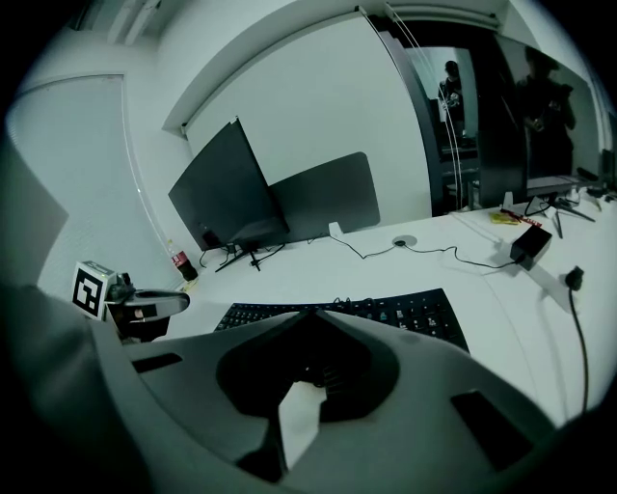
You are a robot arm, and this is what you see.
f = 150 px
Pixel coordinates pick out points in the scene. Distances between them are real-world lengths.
<question>need distance point (334, 199) to point (281, 158)</question>
<answer>Roughly 400 millimetres.</answer>
<question>Is it the case that point (429, 242) lies farther from the camera than point (334, 199)? Write 1 for yes and 0 for no.</question>
<answer>0</answer>
<question>How far is point (434, 155) located from point (207, 305)?</question>
<answer>Roughly 1091 millimetres.</answer>
<question>Camera distance of point (207, 305)?</question>
<answer>Roughly 414 millimetres.</answer>
